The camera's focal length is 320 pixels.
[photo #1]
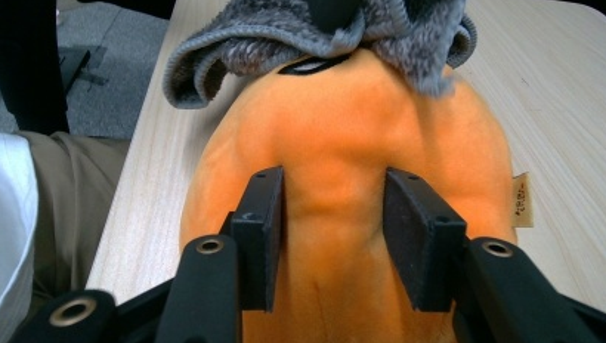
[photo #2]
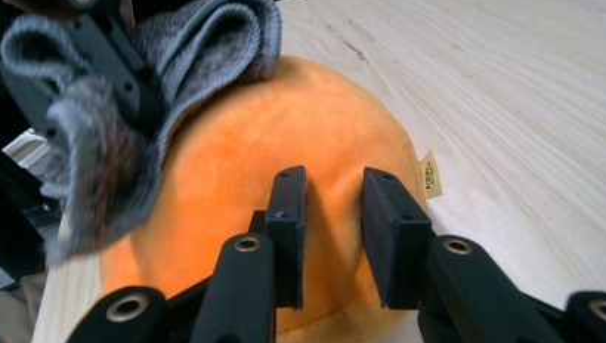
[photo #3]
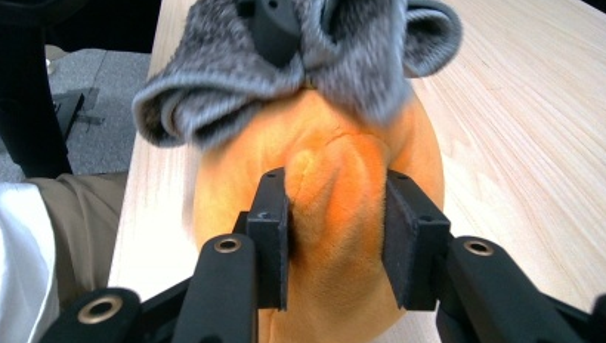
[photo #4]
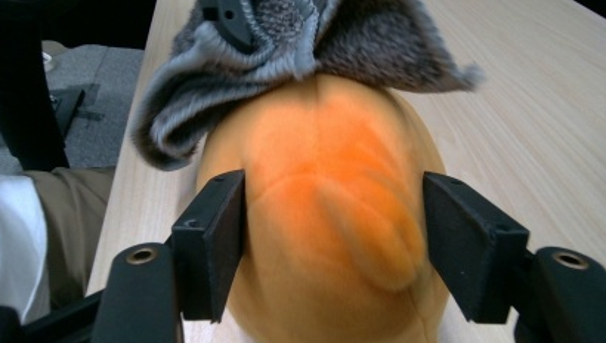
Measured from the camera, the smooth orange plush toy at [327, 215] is 8.1 cm away.
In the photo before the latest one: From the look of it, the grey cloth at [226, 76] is 10.6 cm from the camera.
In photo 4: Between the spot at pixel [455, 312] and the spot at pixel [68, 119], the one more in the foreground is the spot at pixel [455, 312].
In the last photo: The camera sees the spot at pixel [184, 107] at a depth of 13.2 cm.
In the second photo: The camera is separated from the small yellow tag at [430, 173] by 19.9 cm.
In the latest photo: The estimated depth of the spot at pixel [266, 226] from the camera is 8.6 cm.
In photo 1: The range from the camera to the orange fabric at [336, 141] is 9.6 cm.
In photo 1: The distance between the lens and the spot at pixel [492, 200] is 9.7 cm.
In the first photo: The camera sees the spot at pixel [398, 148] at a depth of 9.9 cm.
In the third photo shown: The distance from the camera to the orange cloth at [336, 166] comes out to 8.6 cm.
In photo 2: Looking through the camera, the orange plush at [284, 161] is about 9.6 cm away.
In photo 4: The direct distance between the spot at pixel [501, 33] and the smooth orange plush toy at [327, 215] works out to 43.9 cm.
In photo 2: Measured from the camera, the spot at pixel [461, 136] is 21.7 cm away.
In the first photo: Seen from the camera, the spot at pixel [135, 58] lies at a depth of 126.7 cm.
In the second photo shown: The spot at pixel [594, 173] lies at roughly 18.3 cm from the camera.
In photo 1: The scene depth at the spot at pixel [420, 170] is 10.0 cm.
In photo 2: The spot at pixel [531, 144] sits 20.4 cm from the camera.
